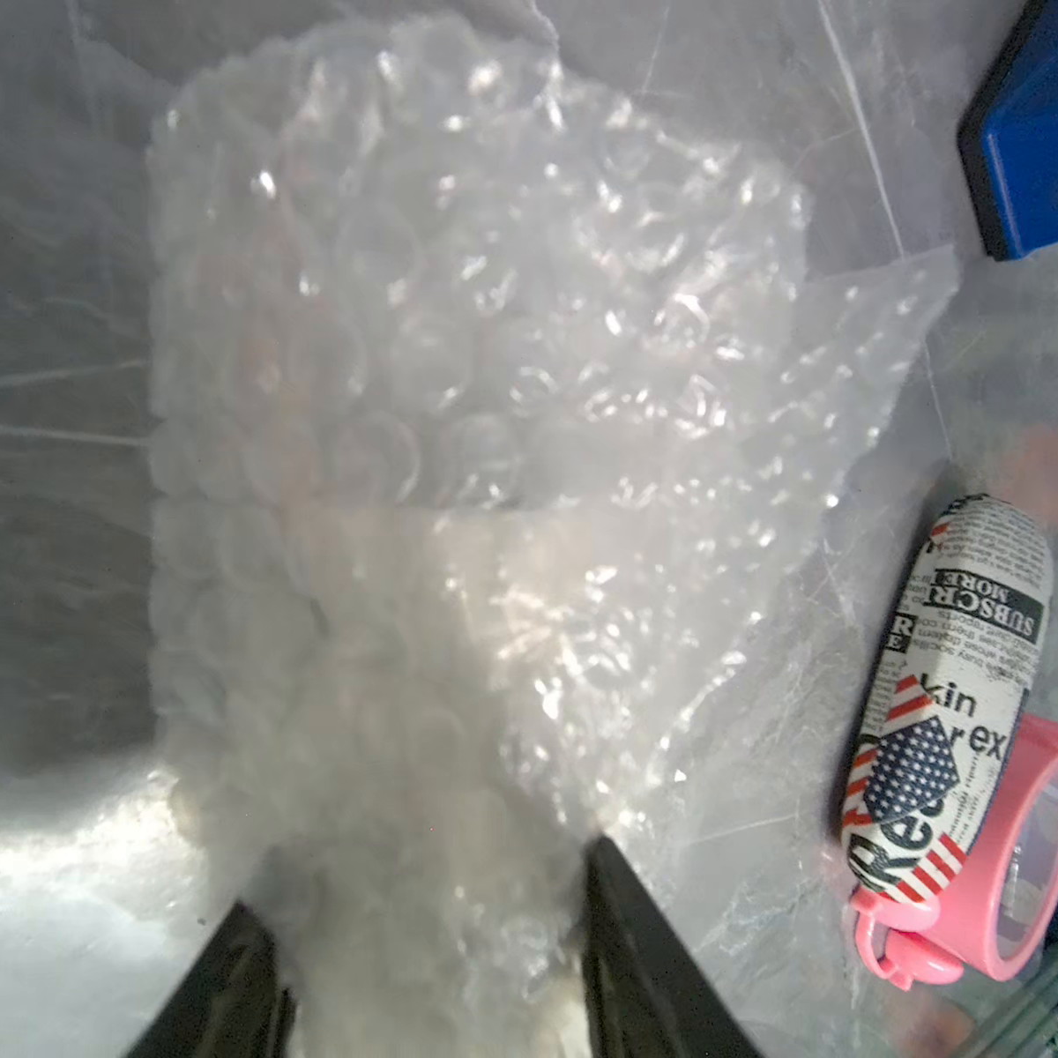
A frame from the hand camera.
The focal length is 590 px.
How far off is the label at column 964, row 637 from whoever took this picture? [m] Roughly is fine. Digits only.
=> 0.22
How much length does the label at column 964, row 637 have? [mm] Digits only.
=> 153
